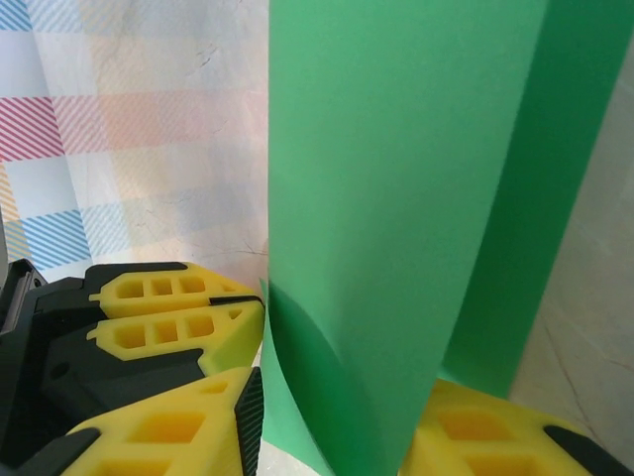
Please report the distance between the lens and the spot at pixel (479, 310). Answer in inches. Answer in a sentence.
The distance from the camera to the spot at pixel (479, 310) is 3.4 in.
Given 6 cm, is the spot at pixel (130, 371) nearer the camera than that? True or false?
false
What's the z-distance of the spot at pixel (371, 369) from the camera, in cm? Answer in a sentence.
From the lens, the spot at pixel (371, 369) is about 8.9 cm away.
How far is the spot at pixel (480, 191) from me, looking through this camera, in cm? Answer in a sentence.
The range from the camera to the spot at pixel (480, 191) is 6.0 cm.
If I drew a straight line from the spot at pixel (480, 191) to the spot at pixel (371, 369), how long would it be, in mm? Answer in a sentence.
Measured point to point, the spot at pixel (480, 191) and the spot at pixel (371, 369) are 49 mm apart.
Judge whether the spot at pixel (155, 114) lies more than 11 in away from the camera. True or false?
false
